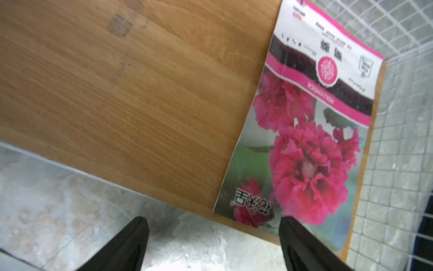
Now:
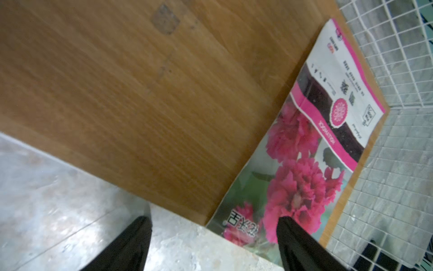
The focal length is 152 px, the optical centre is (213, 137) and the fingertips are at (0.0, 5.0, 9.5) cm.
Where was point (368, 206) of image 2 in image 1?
[410, 151]
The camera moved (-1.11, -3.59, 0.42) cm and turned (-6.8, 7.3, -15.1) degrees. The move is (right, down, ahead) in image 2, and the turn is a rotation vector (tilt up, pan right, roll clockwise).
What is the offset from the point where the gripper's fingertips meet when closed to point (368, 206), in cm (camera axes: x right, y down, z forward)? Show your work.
Same point in image 1: (410, 151)
Lens distortion: small, but non-square pixels can throw off triangulation
Depth ≈ 21.4 cm
Right of the camera ≈ 21.9 cm
Down from the camera ≈ 9.0 cm
Offset = (right, down, depth) - fingertips = (21.9, 9.0, 21.4) - (0.0, 5.0, 9.5) = (21.9, 4.0, 11.9) cm
Between the fingers? no
